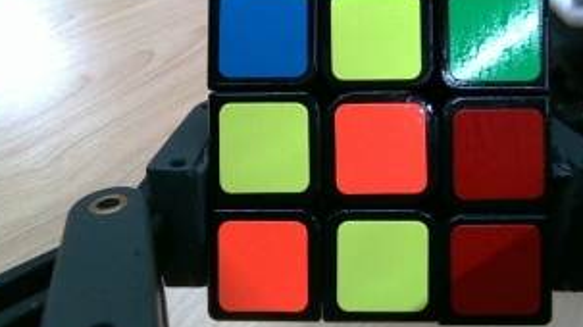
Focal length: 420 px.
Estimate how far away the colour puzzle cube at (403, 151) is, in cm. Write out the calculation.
Real size ≈ 6.0 cm
Opposite edges: (210, 151), (547, 151)
Size in the image = 547 - 210 = 337 px
Depth = focal length × real size / size in the image = 420 × 6.0 / 337 = 7.5 cm
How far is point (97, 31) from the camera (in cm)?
27.8
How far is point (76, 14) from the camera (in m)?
0.29
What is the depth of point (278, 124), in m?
0.08
